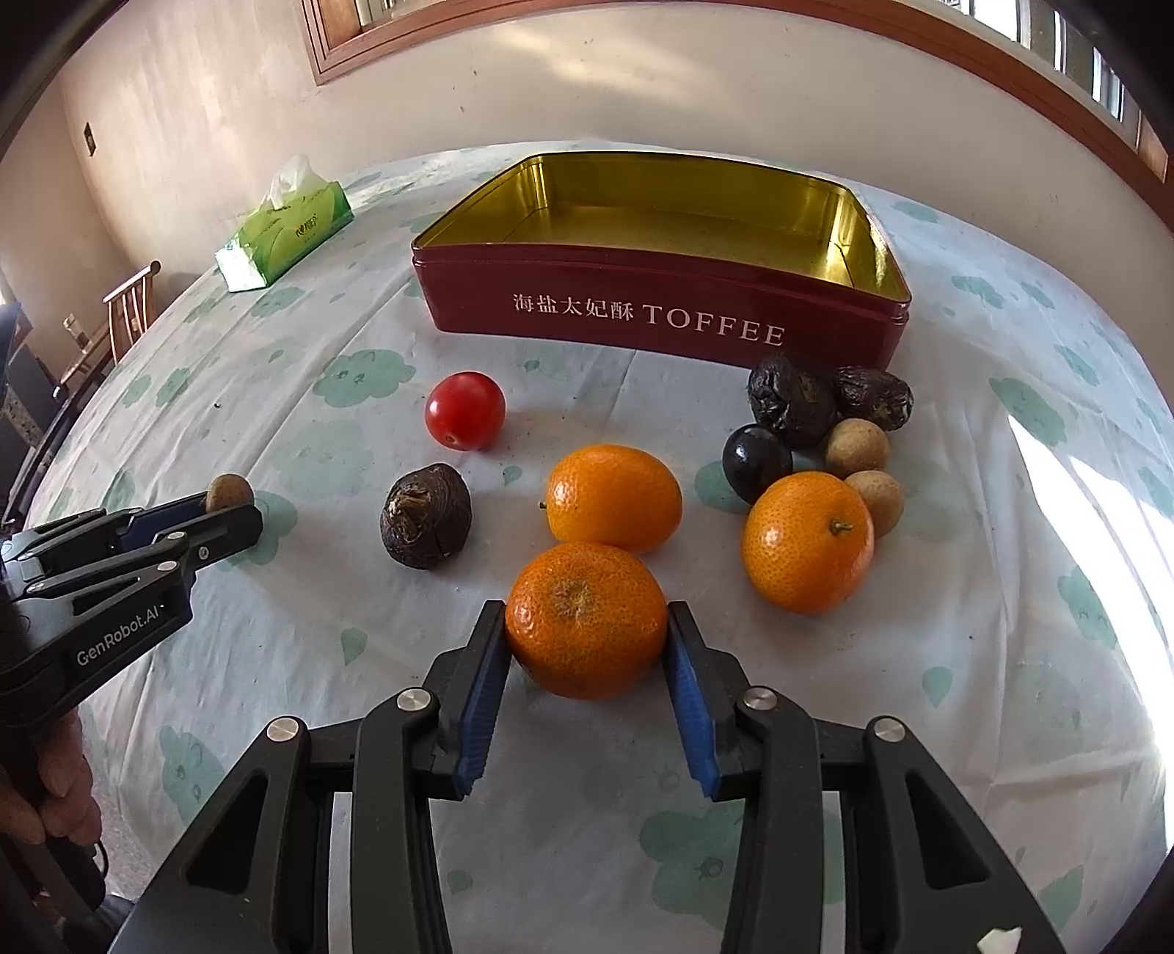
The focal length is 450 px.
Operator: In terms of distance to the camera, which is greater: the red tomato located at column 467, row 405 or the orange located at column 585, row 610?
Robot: The more distant is the red tomato.
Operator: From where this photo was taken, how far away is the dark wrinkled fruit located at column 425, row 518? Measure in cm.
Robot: I'd say 13.7 centimeters.
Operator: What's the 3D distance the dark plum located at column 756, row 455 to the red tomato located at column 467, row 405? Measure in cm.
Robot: My estimate is 10.1 centimeters.
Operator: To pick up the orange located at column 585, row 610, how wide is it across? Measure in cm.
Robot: Approximately 3.8 centimeters.
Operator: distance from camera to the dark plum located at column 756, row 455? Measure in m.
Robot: The depth is 0.137 meters.
